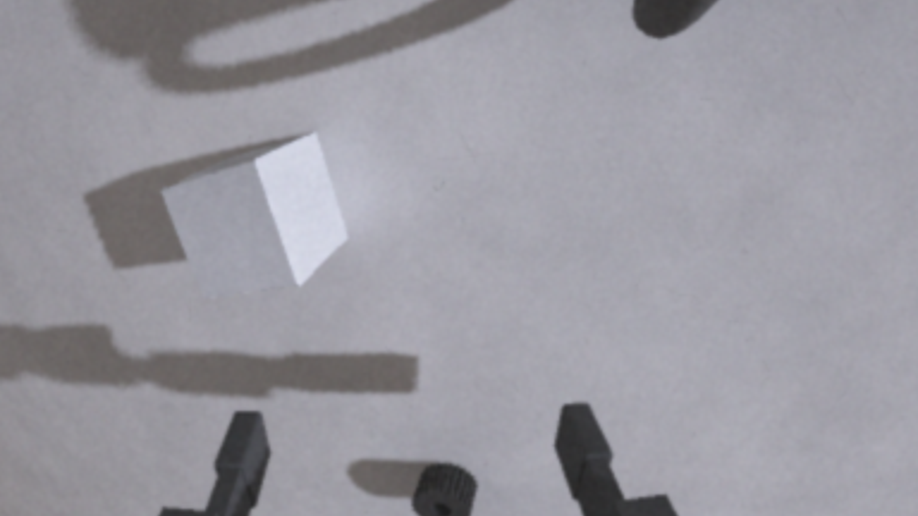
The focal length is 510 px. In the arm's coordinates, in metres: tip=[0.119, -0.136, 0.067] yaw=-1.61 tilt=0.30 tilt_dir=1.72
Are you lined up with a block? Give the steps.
Block: pixel (256, 218)
Spot straight below the gripper: (444, 352)
Error right in the picture ~ -0.052 m
Error up in the picture ~ 0.070 m
Picture right, in the arm's axes = (cos(yaw), sin(yaw)) = (cos(-1.61), sin(-1.61)) = (-0.039, -0.999)
Picture up, in the arm's axes = (-sin(yaw), cos(yaw)) = (0.999, -0.039)
Move = error right * picture right + error up * picture up = -0.052 * (-0.039, -0.999) + 0.070 * (0.999, -0.039) = (0.072, 0.049) m
Target = tip + move = (0.119, -0.136) + (0.072, 0.049) = (0.191, -0.087) m
Distance to move = sqrt(0.072**2 + 0.049**2) = 0.087 m
Lined up (within 0.02 m)? 0.087 >= 0.02, so no
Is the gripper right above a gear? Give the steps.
Gear: pixel (445, 488)
Spot straight below the gripper: (444, 352)
Error right in the picture ~ 0.007 m
Error up in the picture ~ -0.065 m
Picture right, in the arm's axes = (cos(yaw), sin(yaw)) = (cos(-1.61), sin(-1.61)) = (-0.039, -0.999)
Picture up, in the arm's axes = (-sin(yaw), cos(yaw)) = (0.999, -0.039)
Move = error right * picture right + error up * picture up = 0.007 * (-0.039, -0.999) + (-0.065) * (0.999, -0.039) = (-0.065, -0.004) m
Target = tip + move = (0.119, -0.136) + (-0.065, -0.004) = (0.054, -0.140) m
Distance to move = sqrt((-0.065)**2 + (-0.004)**2) = 0.065 m
Lined up (within 0.02 m)? 0.065 >= 0.02, so no
